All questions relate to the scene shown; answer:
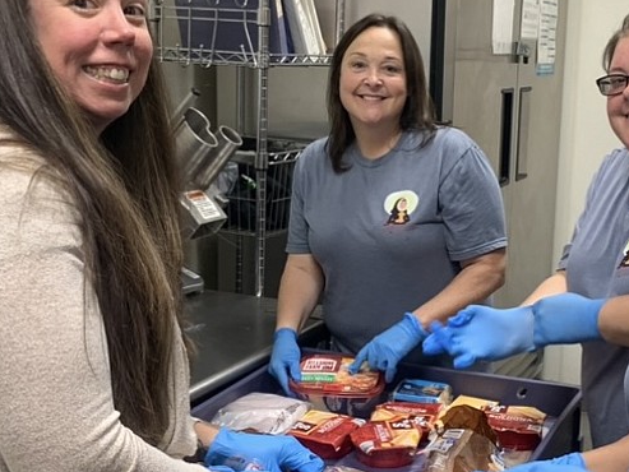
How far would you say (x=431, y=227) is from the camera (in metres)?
2.22

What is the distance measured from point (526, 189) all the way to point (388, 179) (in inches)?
67.9

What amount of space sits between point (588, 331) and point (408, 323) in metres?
0.39

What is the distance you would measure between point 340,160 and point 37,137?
4.29ft

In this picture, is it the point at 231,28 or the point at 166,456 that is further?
the point at 231,28

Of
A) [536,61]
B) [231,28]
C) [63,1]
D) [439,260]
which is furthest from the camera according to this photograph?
[536,61]

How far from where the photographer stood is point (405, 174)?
7.33ft

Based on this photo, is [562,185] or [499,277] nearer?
[499,277]

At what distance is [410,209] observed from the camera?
87.4 inches

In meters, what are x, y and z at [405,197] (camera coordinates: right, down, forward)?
(0.19, -0.08, 2.22)

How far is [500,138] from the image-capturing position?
139 inches

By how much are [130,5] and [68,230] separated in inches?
11.9

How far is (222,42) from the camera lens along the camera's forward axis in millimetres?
2683

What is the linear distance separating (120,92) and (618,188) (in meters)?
1.07

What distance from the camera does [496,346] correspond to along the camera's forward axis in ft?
6.36

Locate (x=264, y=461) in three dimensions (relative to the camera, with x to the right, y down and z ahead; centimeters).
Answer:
(-7, 31, 143)

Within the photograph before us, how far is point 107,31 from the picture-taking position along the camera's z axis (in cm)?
111

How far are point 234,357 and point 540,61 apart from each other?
2165 millimetres

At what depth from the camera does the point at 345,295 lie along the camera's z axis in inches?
90.6

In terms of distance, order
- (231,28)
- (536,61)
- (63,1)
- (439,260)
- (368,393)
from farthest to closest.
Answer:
(536,61), (231,28), (439,260), (368,393), (63,1)

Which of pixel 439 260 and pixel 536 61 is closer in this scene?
pixel 439 260

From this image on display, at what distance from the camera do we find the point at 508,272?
147 inches

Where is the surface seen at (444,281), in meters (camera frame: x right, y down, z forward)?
(0.29, 0.10, 2.27)
